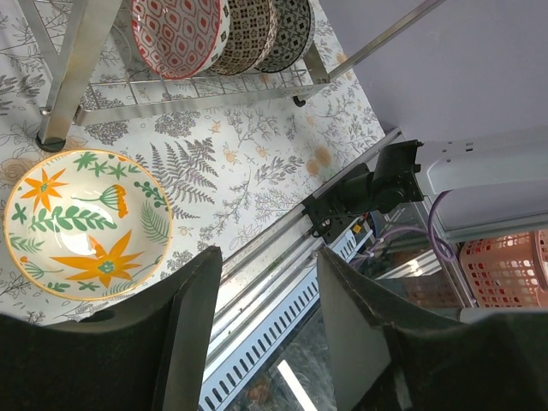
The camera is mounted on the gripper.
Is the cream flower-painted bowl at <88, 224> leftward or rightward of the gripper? left
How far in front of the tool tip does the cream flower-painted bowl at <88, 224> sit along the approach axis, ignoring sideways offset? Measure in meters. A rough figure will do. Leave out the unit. 0.10
